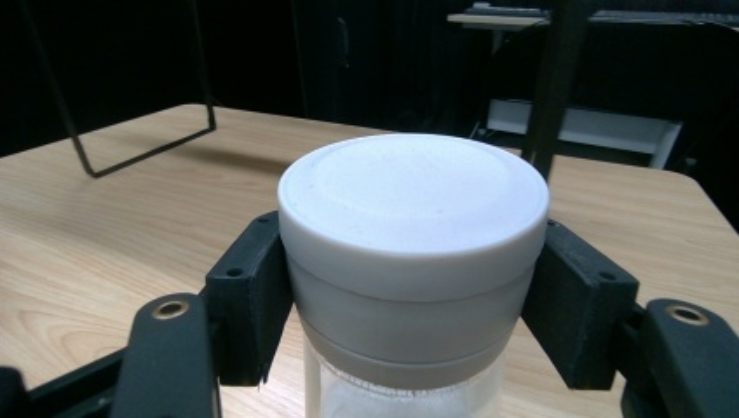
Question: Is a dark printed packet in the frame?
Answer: no

Question: Compute the depth of the white lid at (413, 227) in camera coordinates. No need to be exact.
Answer: 6 centimeters

